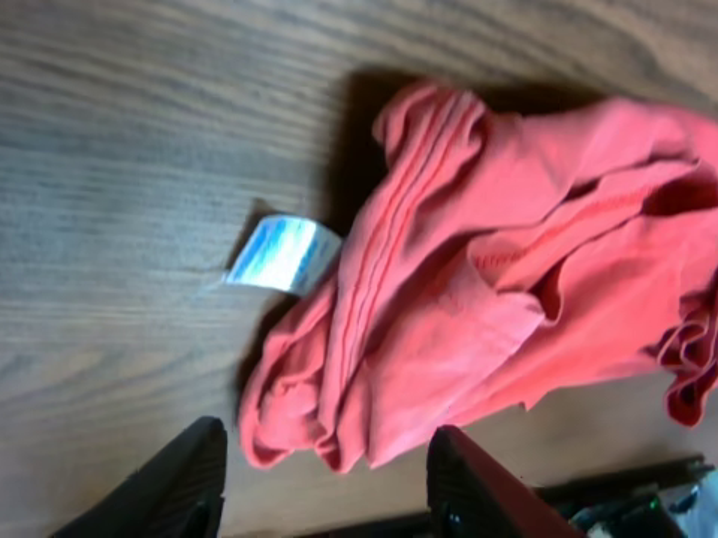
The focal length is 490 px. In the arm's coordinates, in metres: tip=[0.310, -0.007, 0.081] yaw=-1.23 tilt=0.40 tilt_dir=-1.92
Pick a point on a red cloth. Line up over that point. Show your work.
Red cloth: at (546, 223)
Where the gripper would land: (244, 199)
Offset right in the image ≈ 0.087 m
Offset up in the image ≈ 0.002 m
Image right, in the arm's axes = (cos(yaw), sin(yaw)) = (cos(-1.23), sin(-1.23)) = (0.334, -0.942)
Image up, in the arm's axes = (-sin(yaw), cos(yaw)) = (0.942, 0.334)
Move = offset right × image right + offset up × image up = 0.087 × (0.334, -0.942) + 0.002 × (0.942, 0.334) = (0.031, -0.081) m
Goal = tip + move = (0.310, -0.007) + (0.031, -0.081) = (0.341, -0.088) m
Length of the move = √(0.031² + (-0.081)²) = 0.087 m
Lined up before moving (within 0.02 m)? 0.087 ≥ 0.02, so no
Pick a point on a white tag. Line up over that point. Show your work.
White tag: at (290, 248)
Where the gripper would land: (244, 199)
Offset right in the image ≈ 0.015 m
Offset up in the image ≈ -0.022 m
Image right, in the arm's axes = (cos(yaw), sin(yaw)) = (cos(-1.23), sin(-1.23)) = (0.334, -0.942)
Image up, in the arm's axes = (-sin(yaw), cos(yaw)) = (0.942, 0.334)
Move = offset right × image right + offset up × image up = 0.015 × (0.334, -0.942) + (-0.022) × (0.942, 0.334) = (-0.016, -0.021) m
Goal = tip + move = (0.310, -0.007) + (-0.016, -0.021) = (0.294, -0.028) m
Length of the move = √((-0.016)² + (-0.021)²) = 0.026 m
Lined up before moving (within 0.02 m)? 0.026 ≥ 0.02, so no
